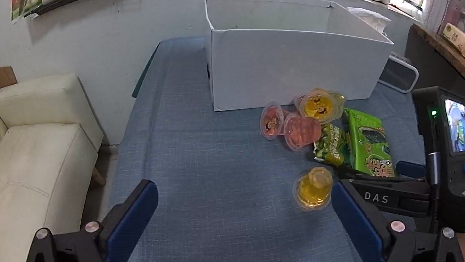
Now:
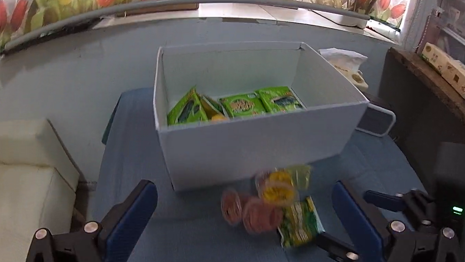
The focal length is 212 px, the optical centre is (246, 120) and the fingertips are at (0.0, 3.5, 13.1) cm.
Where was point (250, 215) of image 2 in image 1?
[290, 128]
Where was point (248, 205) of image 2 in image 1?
[288, 118]
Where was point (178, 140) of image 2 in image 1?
[230, 43]
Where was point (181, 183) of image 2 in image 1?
[222, 99]
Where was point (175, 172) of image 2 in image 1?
[220, 83]
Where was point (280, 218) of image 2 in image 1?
[318, 133]
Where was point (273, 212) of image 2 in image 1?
[312, 126]
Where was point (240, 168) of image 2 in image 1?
[280, 89]
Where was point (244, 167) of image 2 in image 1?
[284, 88]
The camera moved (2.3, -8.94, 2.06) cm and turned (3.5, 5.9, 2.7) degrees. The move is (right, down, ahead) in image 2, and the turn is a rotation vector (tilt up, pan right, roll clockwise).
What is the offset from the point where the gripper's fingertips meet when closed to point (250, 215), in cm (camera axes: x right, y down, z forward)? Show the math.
In image 1: (290, 128)
Lens distortion: too large to triangulate
Depth by eye ≈ 22.7 cm
Right of the camera ≈ 0.5 cm
Down from the camera ≈ 11.0 cm
Offset = (right, down, depth) - fingertips = (0.5, 11.0, 22.7) - (0.0, 3.5, 13.1) = (0.5, 7.5, 9.6) cm
Between the fingers? no
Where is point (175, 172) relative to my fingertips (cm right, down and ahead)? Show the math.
In image 1: (220, 83)
Lens distortion: small
Without the rotation = (220, 83) rotated by (-3.5, -5.9, -2.7) degrees = (196, 97)
Shift in y = 97 - 172 = -75 px
Pixels from centre = 97 - 120 = -23 px
Depth = (focal length × move down - pixels from centre × move ahead) / shift = (212 × (-8.94) - (-23) × 2.06) / (-75) = (-1895.28 - (-47.38)) / (-75) = -1847.9 / (-75) = 24.6 cm
Right of the camera ≈ -8.8 cm
Down from the camera ≈ 6.4 cm
Offset = (right, down, depth) - fingertips = (-8.8, 6.4, 24.6) - (0.0, 3.5, 13.1) = (-8.8, 2.9, 11.5) cm
Between the fingers? no
